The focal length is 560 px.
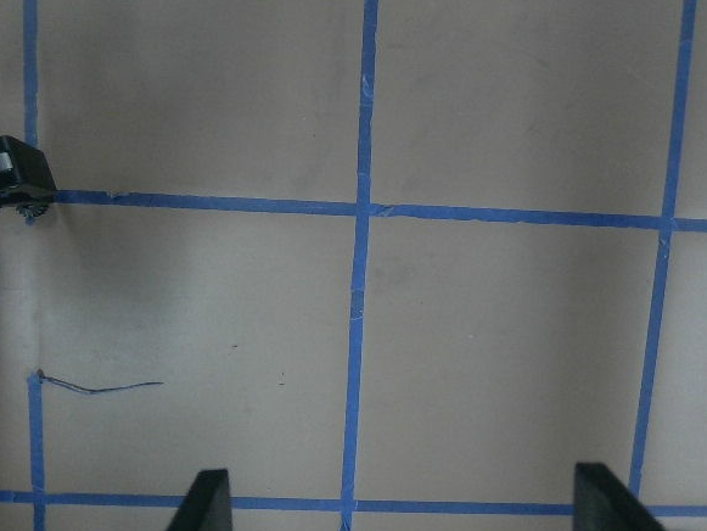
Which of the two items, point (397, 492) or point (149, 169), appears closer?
point (149, 169)

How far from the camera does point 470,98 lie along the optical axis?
421 millimetres

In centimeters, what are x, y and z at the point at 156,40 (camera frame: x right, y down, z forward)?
(-14.2, -16.2, 40.9)

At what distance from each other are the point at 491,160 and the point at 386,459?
9.90 inches

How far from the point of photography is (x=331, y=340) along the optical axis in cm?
44.1

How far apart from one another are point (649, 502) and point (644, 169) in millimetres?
276

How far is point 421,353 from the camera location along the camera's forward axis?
0.444m

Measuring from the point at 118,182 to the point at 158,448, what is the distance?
0.210 meters

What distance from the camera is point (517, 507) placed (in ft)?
1.516

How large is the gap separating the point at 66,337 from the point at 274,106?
23.8cm

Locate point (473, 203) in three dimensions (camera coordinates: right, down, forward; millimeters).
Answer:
(92, -47, 431)

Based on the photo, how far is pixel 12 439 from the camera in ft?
1.454

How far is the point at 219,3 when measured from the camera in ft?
1.336

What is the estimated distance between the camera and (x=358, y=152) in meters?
0.423

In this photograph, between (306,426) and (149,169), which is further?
(306,426)

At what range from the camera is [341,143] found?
42.2 cm

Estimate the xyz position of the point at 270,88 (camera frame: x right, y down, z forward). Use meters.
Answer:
(-0.061, -0.130, 0.416)

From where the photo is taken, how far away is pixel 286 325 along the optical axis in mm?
438

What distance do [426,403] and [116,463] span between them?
25.2 centimetres

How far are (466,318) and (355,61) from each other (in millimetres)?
212

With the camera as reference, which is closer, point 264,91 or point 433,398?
point 264,91
